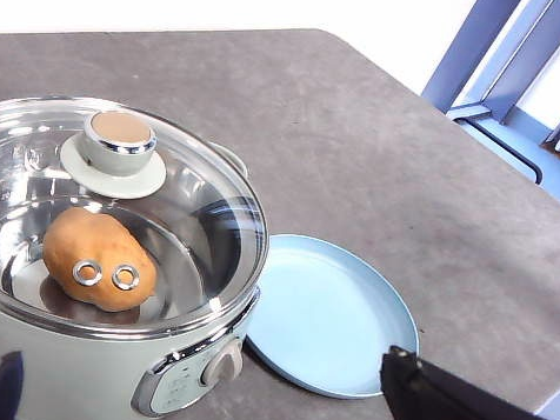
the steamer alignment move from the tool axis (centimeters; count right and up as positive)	(-7.3, -10.3)
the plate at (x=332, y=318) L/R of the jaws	right
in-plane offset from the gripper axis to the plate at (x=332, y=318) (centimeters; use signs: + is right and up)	(13.0, -17.7)
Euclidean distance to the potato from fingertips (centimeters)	26.4
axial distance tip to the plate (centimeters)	37.6
